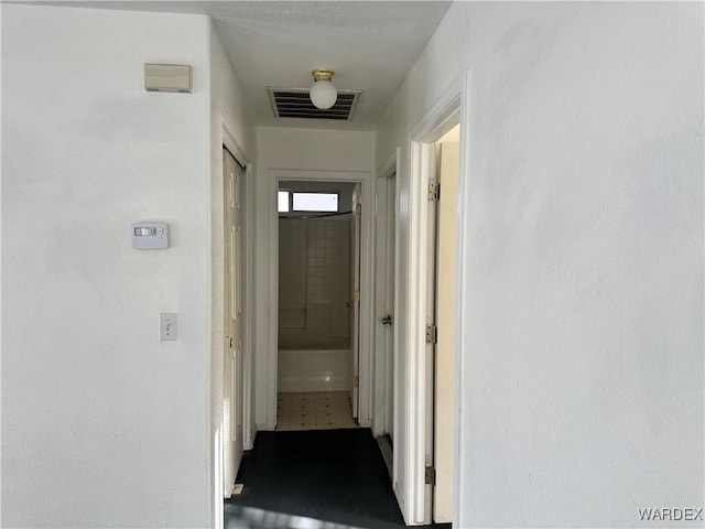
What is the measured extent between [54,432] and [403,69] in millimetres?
2141

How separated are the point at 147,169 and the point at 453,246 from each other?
1374 millimetres

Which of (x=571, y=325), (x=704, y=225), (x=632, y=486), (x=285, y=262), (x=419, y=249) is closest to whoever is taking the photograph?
(x=704, y=225)

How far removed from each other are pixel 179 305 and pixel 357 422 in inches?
87.2

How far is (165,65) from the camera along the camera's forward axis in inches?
66.2

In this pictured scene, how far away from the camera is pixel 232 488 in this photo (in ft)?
8.39

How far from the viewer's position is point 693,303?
0.63 m

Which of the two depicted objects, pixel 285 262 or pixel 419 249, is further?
pixel 285 262

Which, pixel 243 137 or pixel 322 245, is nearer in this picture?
pixel 243 137

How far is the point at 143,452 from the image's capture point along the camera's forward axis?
1.75 m

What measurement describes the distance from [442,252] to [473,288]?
82 cm

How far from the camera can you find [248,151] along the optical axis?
287 cm

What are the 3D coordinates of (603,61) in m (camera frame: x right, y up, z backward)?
(0.44, 0.36, -0.80)

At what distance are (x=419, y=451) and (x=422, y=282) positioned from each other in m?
0.83

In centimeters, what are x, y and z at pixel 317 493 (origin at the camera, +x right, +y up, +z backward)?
(-19, -128, -256)

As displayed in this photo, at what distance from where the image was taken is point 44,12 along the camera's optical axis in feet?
5.38

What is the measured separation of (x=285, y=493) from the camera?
2551 millimetres

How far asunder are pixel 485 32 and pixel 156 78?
1.15m

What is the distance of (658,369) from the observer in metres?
0.68

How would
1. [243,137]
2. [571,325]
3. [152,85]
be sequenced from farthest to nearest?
[243,137], [152,85], [571,325]

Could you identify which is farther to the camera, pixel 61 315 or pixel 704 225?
pixel 61 315

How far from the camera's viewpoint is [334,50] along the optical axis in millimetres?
2004

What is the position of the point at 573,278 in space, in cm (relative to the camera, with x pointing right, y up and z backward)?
(42, -3, -88)
